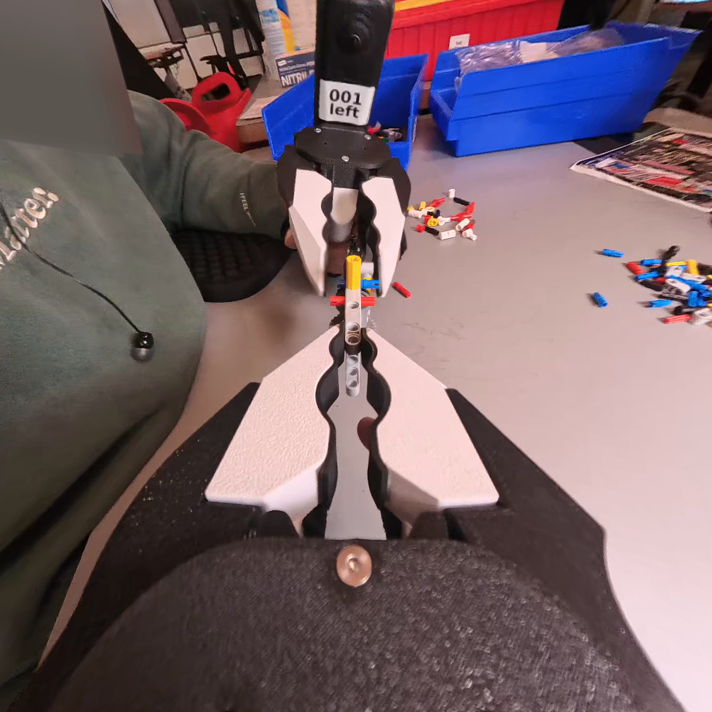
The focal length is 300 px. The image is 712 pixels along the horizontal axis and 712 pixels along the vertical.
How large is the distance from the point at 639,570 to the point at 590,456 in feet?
0.179

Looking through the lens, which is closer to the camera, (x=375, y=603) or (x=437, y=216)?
(x=375, y=603)

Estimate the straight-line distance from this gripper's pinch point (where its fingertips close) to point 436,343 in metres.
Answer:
0.113

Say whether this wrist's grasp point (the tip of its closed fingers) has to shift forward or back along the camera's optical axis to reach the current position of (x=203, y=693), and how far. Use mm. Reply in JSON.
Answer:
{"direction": "back", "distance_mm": 115}

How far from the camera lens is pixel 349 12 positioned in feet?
0.563

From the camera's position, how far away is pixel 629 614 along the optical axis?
133 millimetres

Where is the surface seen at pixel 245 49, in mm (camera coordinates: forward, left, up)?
(3359, 1240, 3446)

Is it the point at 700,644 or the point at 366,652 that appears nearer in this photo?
the point at 366,652

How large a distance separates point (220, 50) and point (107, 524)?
199.38 inches

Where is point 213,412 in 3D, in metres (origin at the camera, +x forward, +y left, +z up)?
(0.231, 0.110, -0.044)

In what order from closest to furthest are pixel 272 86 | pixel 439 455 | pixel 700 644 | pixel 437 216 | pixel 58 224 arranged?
1. pixel 439 455
2. pixel 700 644
3. pixel 58 224
4. pixel 437 216
5. pixel 272 86

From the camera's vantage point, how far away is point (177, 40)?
2.567m

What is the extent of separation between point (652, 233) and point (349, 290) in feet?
1.124

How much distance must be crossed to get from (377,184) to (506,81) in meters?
0.355

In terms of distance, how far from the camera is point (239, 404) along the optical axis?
8.7 centimetres

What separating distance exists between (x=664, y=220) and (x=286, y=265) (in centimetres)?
40.1

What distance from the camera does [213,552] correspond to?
5.1cm

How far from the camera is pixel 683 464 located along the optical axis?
166 mm

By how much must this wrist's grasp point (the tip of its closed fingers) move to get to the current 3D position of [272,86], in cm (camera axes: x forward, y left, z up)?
(73.5, 25.0, 78.5)

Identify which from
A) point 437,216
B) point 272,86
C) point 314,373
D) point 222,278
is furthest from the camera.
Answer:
point 272,86

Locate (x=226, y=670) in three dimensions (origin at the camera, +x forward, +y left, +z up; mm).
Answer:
(39, 17, -41)

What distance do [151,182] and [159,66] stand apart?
497.6cm

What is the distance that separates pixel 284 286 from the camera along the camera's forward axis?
322 mm

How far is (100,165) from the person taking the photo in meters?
0.238

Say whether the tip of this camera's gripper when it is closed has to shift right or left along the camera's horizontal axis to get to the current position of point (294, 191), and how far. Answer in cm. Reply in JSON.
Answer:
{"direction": "left", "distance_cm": 4.0}

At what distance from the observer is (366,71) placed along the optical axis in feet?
0.660

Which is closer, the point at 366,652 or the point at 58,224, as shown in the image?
the point at 366,652
